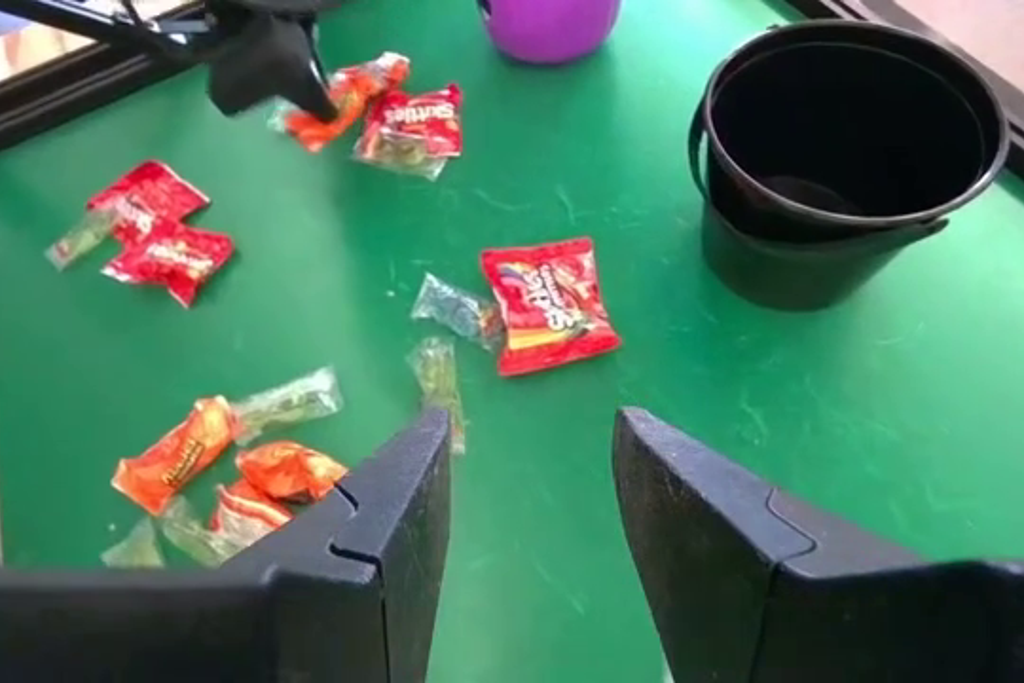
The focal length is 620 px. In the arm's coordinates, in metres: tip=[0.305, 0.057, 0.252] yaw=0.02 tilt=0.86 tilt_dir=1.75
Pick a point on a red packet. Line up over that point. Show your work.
Red packet: pixel (541, 276)
Spot straight below the gripper: (590, 589)
Error right in the image ~ -0.019 m
Error up in the image ~ 0.198 m
Image right, in the arm's axes = (cos(yaw), sin(yaw)) = (cos(0.02), sin(0.02)) = (1.000, 0.020)
Image up, in the arm's axes = (-sin(yaw), cos(yaw)) = (-0.020, 1.000)
Move = error right * image right + error up * image up = -0.019 * (1.000, 0.020) + 0.198 * (-0.020, 1.000) = (-0.023, 0.198) m
New position = tip + move = (0.305, 0.057) + (-0.023, 0.198) = (0.282, 0.255) m
Distance to move = sqrt((-0.023)**2 + 0.198**2) = 0.199 m
Lined up to begin with (within 0.02 m)? 0.199 >= 0.02, so no
